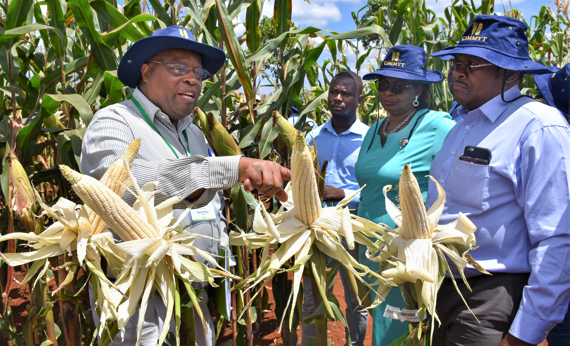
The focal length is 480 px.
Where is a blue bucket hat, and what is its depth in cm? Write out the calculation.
Pixel: (496, 44)
Endpoints: (430, 54), (549, 70)
Span in pixels = sqrt((549 - 430)^2 + (70 - 54)^2) = 120 px
Actual span ≈ 32.3 cm
Distance = focal length * actual span / span in pixels = 480 * 32.3 / 120 = 129.2 cm
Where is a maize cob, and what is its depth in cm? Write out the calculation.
Pixel: (109, 207)
Endpoints: (59, 166), (156, 236)
Span in pixels = sqrt((156 - 59)^2 + (236 - 166)^2) = 120 px
Actual span ≈ 21.6 cm
Distance = focal length * actual span / span in pixels = 480 * 21.6 / 120 = 86.4 cm
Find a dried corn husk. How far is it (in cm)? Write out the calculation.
Pixel: (306, 230)
Endpoints: (231, 232), (382, 244)
Span in pixels = sqrt((382 - 231)^2 + (244 - 232)^2) = 151 px
Actual span ≈ 29.3 cm
Distance = focal length * actual span / span in pixels = 480 * 29.3 / 151 = 93.1 cm
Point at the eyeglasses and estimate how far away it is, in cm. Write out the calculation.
Pixel: (185, 69)
Endpoints: (148, 60), (208, 75)
Span in pixels = sqrt((208 - 148)^2 + (75 - 60)^2) = 62 px
Actual span ≈ 18.3 cm
Distance = focal length * actual span / span in pixels = 480 * 18.3 / 62 = 141.7 cm
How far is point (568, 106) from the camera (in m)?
1.558
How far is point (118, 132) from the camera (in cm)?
122.2
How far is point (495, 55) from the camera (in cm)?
124.3
